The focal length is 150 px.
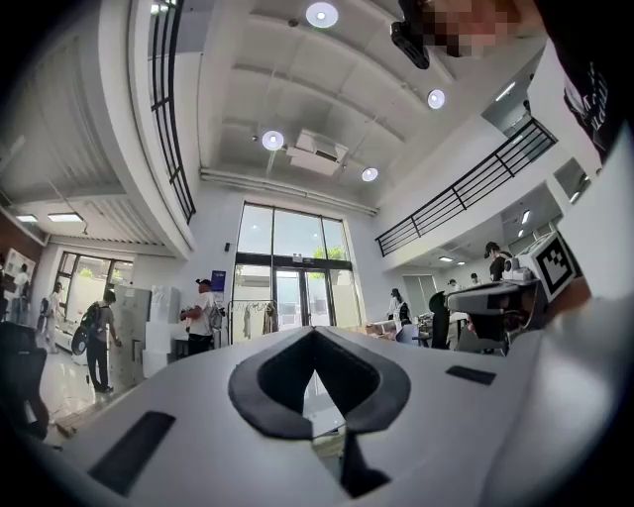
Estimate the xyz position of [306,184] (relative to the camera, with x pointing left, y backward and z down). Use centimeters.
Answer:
(20.0, -472.3, -233.6)

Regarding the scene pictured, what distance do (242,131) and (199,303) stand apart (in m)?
4.248

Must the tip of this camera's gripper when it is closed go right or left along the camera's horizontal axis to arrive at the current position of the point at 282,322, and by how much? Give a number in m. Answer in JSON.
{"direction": "left", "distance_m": 0.679}

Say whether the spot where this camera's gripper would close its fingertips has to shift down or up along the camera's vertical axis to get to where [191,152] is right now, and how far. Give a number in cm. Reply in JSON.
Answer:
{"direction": "up", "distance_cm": 225.3}

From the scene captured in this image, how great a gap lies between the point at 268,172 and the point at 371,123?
3329 mm

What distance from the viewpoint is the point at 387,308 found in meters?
4.262

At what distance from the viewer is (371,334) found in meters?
3.243

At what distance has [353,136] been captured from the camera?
12.149ft

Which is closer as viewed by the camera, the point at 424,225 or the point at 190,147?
the point at 190,147

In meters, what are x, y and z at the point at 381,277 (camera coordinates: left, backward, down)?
(-2.299, -4.658, 0.784)

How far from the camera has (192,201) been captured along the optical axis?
270.5 centimetres

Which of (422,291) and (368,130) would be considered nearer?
(368,130)

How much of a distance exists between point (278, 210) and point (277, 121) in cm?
252.7

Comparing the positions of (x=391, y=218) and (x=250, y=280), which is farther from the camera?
(x=391, y=218)

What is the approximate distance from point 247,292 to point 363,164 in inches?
209.05

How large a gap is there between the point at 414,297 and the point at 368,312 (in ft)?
9.480

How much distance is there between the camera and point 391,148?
13.129ft

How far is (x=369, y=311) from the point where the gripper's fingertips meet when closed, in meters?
4.443

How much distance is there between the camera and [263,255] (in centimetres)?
356.9

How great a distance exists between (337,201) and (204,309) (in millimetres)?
4596

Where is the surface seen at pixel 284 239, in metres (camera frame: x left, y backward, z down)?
(0.763, -4.036, -0.415)

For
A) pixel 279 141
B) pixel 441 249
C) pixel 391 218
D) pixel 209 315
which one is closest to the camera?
pixel 209 315

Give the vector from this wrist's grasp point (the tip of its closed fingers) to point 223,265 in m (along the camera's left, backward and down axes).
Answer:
(1.883, -2.757, 0.193)

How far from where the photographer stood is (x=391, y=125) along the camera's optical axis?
3403 mm

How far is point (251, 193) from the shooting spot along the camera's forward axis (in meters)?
3.859

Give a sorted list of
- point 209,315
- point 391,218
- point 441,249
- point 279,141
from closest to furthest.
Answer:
point 209,315 → point 279,141 → point 441,249 → point 391,218

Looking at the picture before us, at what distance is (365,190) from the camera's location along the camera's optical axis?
223.16 inches
